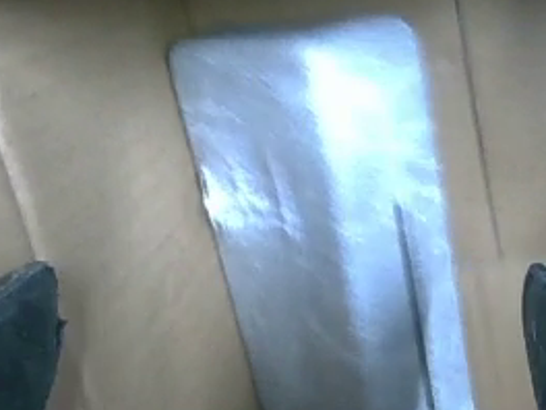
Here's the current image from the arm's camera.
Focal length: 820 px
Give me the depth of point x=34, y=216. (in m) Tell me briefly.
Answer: The camera is 0.163 m from point x=34, y=216.
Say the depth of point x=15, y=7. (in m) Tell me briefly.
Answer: Somewhere near 0.161 m.
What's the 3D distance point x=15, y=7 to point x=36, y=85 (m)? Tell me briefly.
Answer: Approximately 0.016 m.
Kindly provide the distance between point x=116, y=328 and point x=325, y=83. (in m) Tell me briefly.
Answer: The distance is about 0.073 m.
